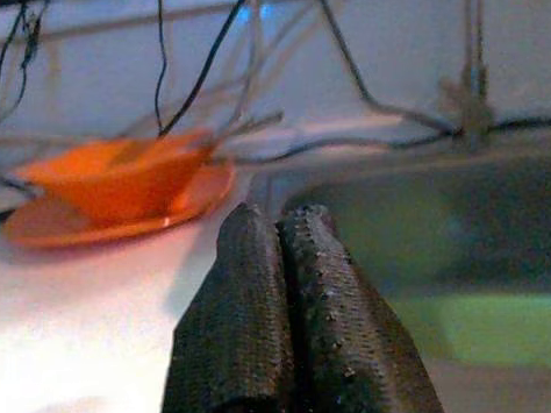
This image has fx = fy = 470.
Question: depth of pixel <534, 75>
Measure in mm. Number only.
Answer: 589

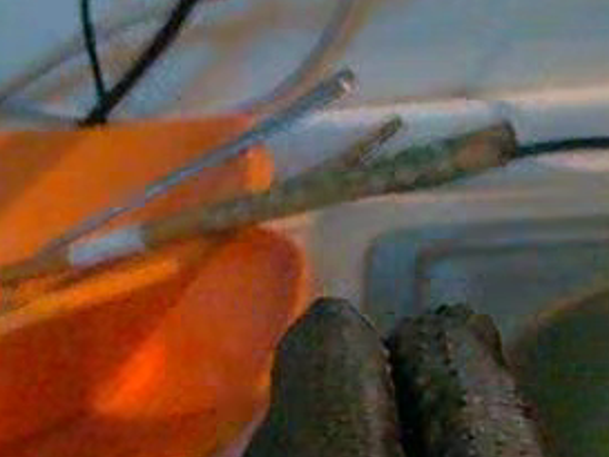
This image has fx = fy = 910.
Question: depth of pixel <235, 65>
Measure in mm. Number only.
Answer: 410

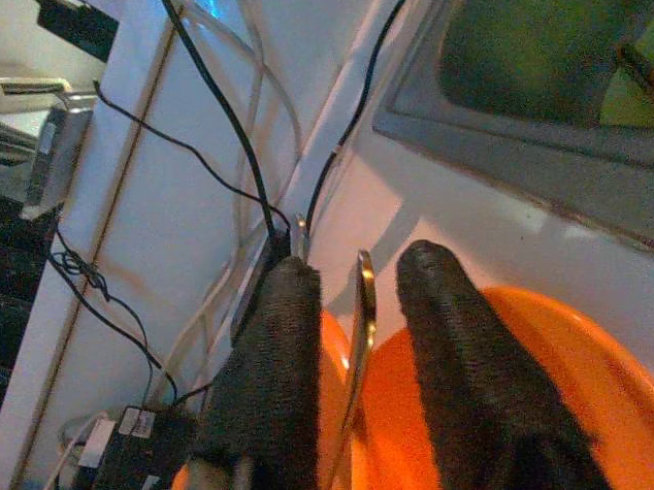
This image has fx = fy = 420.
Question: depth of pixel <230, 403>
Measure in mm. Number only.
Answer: 61

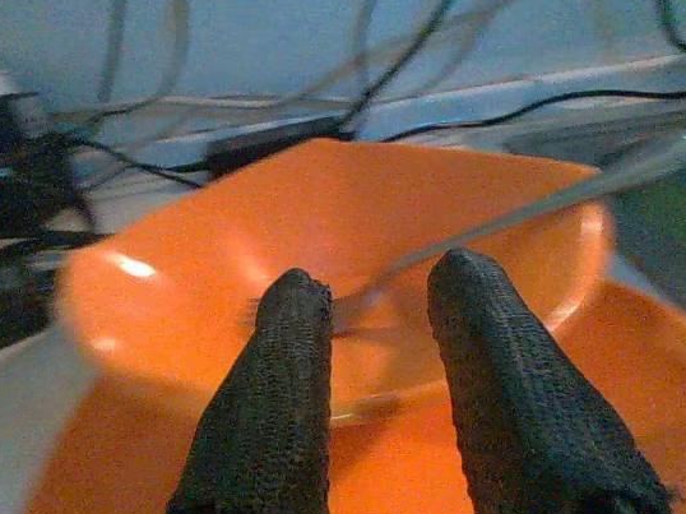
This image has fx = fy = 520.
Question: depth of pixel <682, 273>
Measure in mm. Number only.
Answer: 248

